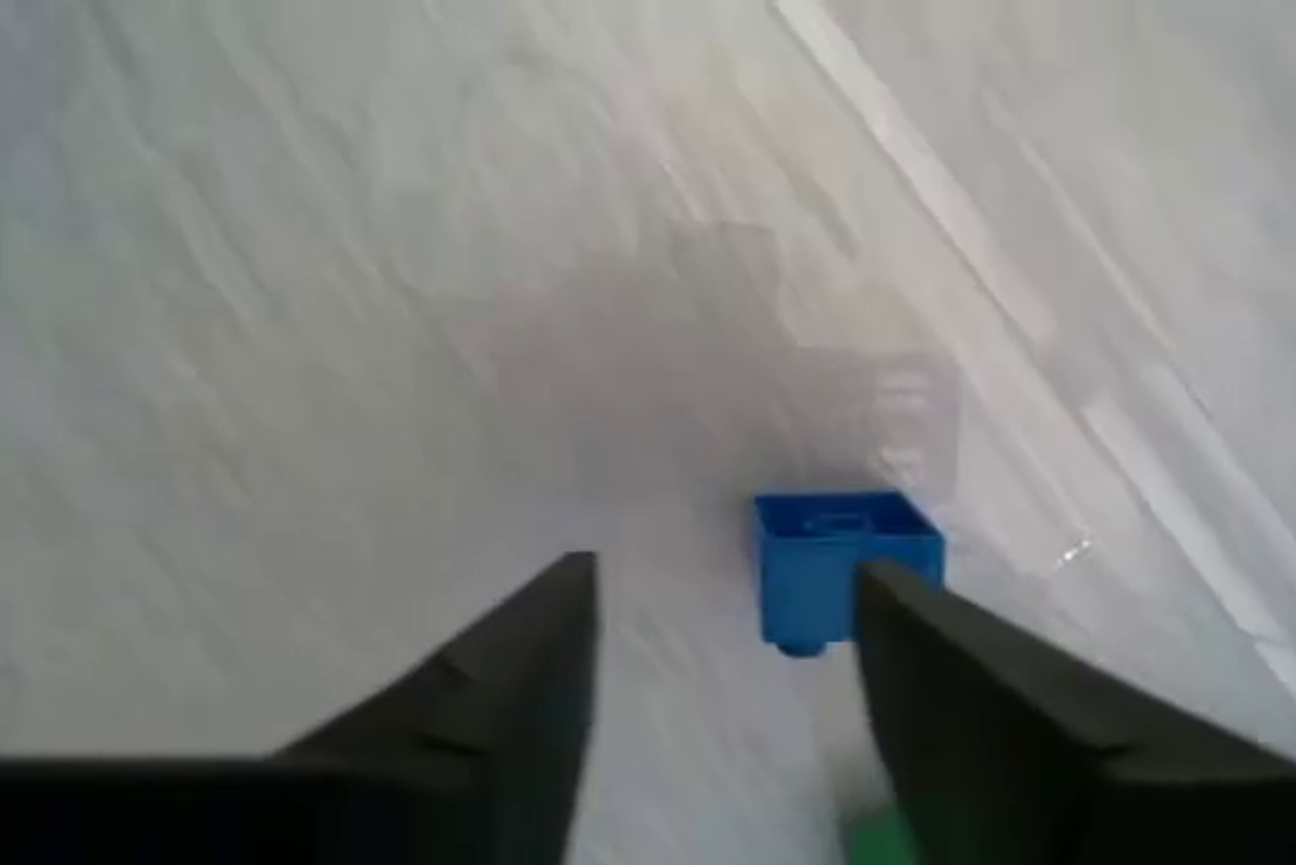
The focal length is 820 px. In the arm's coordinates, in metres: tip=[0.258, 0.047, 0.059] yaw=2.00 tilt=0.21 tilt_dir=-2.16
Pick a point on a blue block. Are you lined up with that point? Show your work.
Blue block: at (825, 530)
Spot straight below the gripper: (736, 480)
Gap right in the picture ~ 0.016 m
Gap up in the picture ~ -0.003 m
Picture right, in the arm's axes = (cos(yaw), sin(yaw)) = (cos(2.00), sin(2.00)) = (-0.416, 0.909)
Picture up, in the arm's axes = (-sin(yaw), cos(yaw)) = (-0.909, -0.416)
Move = gap right * picture right + gap up * picture up = 0.016 * (-0.416, 0.909) + (-0.003) * (-0.909, -0.416) = (-0.004, 0.016) m
Goal = tip + move = (0.258, 0.047) + (-0.004, 0.016) = (0.254, 0.063) m
Distance to move = sqrt((-0.004)**2 + 0.016**2) = 0.016 m
Lined up (within 0.02 m)? 0.016 < 0.02, so yes
